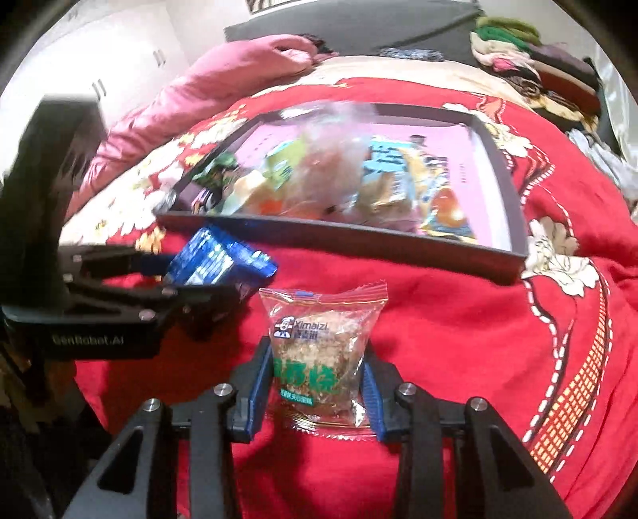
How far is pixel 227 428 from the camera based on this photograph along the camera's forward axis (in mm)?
61

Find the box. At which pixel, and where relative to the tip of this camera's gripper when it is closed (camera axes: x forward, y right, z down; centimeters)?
(359, 236), offset (-0.4, 2.1, -5.9)

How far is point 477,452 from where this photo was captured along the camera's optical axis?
1.69 inches

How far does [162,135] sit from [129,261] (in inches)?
26.29

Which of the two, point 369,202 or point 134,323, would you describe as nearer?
point 134,323

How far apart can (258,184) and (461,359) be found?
0.547ft

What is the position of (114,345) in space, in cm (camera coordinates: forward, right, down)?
(7.0, -8.1, 2.6)

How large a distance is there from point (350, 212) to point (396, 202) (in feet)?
0.09

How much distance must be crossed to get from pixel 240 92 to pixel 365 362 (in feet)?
2.90

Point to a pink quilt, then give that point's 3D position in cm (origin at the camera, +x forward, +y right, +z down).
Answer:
(191, 92), at (51.6, -38.4, -57.6)

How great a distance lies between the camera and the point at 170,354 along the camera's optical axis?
0.14 m

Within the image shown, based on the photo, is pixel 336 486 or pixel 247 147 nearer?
pixel 336 486

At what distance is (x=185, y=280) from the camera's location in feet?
0.48

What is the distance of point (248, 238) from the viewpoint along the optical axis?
6.41 inches

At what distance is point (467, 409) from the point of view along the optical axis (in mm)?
62

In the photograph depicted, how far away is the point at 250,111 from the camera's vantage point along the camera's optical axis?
413 mm

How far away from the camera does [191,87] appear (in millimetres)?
505

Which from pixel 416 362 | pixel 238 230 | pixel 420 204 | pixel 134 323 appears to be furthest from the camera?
pixel 238 230

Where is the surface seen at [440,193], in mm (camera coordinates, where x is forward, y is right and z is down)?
(130, 76, -53)
